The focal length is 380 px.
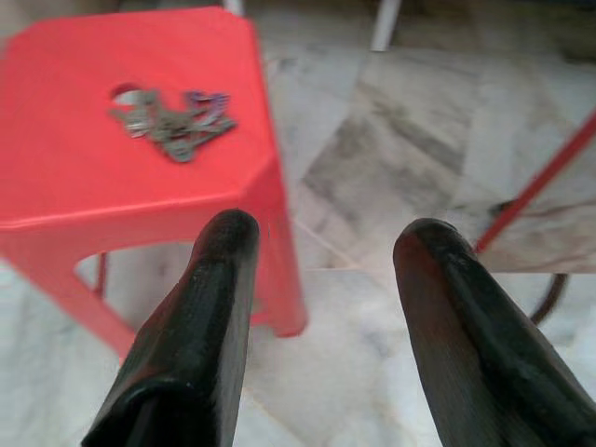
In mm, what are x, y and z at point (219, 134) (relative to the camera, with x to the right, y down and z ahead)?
(-71, -80, 336)

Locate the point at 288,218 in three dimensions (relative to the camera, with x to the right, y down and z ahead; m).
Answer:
(-0.012, -0.007, 0.392)

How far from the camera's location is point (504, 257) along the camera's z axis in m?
0.468

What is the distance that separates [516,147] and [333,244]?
53.0 centimetres

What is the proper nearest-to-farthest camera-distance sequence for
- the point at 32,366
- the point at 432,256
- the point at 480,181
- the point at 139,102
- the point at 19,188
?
the point at 432,256, the point at 19,188, the point at 139,102, the point at 32,366, the point at 480,181

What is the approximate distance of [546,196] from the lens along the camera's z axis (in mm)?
362

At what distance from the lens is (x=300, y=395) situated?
0.667 meters

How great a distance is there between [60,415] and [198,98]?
607mm

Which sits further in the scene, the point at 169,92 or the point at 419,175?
the point at 419,175

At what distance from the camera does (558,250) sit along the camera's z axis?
454 mm

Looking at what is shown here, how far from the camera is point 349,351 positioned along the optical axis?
70.4cm

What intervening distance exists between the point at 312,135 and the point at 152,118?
63.4 centimetres

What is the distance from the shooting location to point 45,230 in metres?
0.296

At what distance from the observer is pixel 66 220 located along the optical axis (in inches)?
11.63

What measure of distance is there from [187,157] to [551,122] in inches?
39.54

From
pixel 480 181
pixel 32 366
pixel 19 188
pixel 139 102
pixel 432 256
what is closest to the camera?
pixel 432 256

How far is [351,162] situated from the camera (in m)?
0.905

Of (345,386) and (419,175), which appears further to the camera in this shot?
(419,175)

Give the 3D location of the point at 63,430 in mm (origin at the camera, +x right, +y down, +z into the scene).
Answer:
(-389, 338, 633)

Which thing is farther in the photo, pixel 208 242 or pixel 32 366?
pixel 32 366

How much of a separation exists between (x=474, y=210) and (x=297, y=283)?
20.43 inches

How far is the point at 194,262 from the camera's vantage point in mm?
74

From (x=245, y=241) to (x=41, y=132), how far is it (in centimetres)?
34.0
